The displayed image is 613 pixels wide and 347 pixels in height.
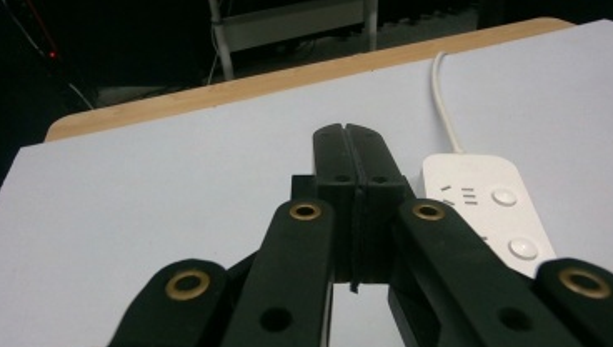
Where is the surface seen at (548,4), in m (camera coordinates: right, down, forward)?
(0.852, -0.595, 1.230)

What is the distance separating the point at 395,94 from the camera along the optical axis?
0.421 metres

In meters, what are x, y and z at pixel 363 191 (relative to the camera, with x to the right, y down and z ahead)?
(0.014, 0.004, 0.084)

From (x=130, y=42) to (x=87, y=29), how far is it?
184mm

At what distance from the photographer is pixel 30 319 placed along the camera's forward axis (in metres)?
0.233

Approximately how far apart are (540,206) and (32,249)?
1.273 feet

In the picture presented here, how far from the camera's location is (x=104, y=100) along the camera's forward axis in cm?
192.7

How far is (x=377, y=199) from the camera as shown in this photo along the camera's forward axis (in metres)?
0.083

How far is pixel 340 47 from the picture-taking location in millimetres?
2253

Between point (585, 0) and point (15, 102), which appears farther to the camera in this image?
point (15, 102)

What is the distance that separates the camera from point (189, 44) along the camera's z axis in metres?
1.839

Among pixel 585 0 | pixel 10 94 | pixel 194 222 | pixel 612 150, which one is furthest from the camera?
pixel 10 94

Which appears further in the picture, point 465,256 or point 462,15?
point 462,15

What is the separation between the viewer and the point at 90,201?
1.044 feet

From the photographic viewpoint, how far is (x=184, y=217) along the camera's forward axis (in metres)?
0.293

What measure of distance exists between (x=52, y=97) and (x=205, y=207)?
1380mm

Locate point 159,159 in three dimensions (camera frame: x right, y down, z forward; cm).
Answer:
(-14.4, -1.4, 35.9)

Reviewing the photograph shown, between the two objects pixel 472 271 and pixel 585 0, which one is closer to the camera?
pixel 472 271

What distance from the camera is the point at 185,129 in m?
0.398

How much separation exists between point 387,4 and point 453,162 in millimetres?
2559

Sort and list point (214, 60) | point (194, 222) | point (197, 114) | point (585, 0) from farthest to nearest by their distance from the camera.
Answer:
point (214, 60)
point (585, 0)
point (197, 114)
point (194, 222)

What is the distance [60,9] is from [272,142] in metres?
1.795
